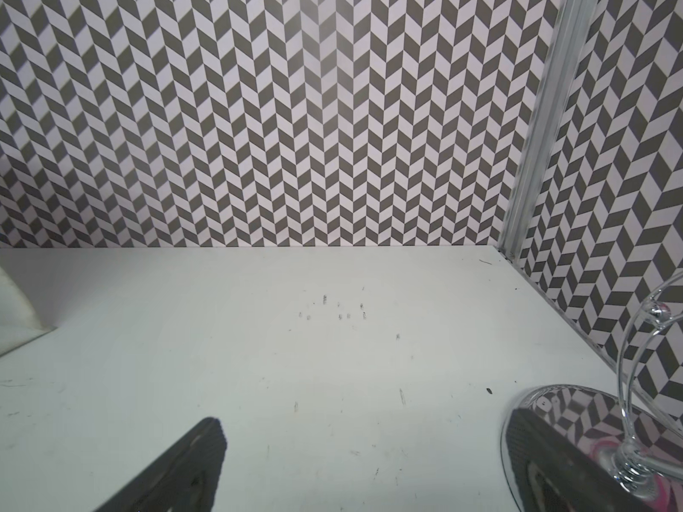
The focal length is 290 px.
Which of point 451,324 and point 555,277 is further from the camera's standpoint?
point 555,277

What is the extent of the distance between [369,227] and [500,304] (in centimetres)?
24.4

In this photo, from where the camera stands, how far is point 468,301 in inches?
15.16

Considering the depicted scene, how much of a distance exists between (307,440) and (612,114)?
0.487 metres

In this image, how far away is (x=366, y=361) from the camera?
0.295 meters

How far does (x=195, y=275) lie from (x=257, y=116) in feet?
0.829

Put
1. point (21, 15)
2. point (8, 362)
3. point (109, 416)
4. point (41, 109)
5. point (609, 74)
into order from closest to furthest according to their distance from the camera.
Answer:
point (109, 416) < point (8, 362) < point (609, 74) < point (21, 15) < point (41, 109)

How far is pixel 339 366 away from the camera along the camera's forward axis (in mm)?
288

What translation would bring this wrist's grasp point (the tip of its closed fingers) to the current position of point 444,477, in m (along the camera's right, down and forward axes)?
(0.070, 0.093, 0.103)

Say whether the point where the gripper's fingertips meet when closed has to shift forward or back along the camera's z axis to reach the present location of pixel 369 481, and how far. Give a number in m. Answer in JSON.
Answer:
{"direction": "forward", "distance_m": 0.103}

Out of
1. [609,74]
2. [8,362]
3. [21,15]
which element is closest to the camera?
[8,362]

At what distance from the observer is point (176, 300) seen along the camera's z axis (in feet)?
1.294

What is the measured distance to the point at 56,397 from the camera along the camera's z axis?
0.265 meters

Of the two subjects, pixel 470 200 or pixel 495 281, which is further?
pixel 470 200

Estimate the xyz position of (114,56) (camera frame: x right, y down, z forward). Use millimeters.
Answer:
(-325, -266, 429)

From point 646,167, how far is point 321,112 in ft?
1.341

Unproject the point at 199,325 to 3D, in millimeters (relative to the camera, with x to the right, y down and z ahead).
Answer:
(-173, 81, 350)

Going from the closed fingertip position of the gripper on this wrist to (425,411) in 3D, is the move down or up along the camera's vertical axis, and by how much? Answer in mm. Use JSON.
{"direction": "down", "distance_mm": 72}

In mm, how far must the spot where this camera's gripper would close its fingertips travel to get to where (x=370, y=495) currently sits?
138

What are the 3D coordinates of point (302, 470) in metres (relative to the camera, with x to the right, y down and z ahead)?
(-0.028, 0.147, 0.204)

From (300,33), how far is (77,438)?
1.614ft

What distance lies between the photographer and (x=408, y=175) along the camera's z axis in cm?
49.1

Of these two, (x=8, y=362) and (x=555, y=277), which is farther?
(x=555, y=277)

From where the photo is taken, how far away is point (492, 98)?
44.0 cm

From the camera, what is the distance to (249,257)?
19.93 inches

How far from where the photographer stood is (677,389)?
0.266 m

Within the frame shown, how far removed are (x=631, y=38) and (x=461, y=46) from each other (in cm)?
18.9
